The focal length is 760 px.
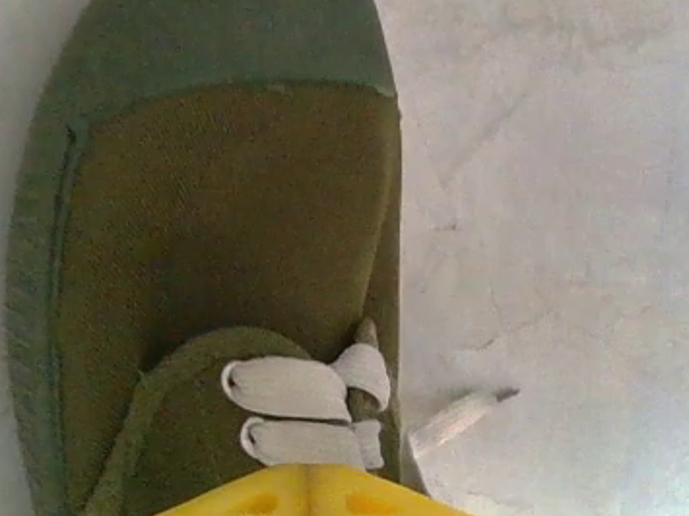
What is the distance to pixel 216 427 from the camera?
15.1 cm

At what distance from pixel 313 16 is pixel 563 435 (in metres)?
0.256

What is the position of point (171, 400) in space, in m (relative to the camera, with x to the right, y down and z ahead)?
(-0.035, 0.028, 0.152)

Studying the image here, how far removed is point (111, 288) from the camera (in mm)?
144

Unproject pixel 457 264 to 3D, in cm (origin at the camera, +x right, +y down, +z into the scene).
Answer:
(4.1, 0.2, 28.3)

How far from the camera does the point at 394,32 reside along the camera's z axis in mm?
243

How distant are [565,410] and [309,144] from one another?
0.237 metres

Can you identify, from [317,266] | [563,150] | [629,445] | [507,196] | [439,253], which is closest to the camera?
[317,266]

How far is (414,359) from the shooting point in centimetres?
27.1

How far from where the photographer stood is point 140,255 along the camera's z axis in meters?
0.146

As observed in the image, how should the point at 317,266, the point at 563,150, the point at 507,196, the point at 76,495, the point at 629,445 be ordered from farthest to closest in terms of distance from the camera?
the point at 629,445, the point at 563,150, the point at 507,196, the point at 317,266, the point at 76,495

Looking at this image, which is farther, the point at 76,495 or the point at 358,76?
the point at 358,76

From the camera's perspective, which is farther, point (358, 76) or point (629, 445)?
point (629, 445)

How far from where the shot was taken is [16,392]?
0.154 meters

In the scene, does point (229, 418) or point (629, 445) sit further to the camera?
point (629, 445)

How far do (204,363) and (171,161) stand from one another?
40 millimetres

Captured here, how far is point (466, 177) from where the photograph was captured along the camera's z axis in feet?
0.919

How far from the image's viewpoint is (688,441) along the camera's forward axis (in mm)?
472

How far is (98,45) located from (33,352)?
0.059 metres

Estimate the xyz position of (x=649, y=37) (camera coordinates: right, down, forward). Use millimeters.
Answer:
(148, -108, 373)

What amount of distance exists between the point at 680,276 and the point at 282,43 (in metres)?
0.343

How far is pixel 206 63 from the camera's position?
14.9cm

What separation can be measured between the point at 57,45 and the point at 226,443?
0.309 feet
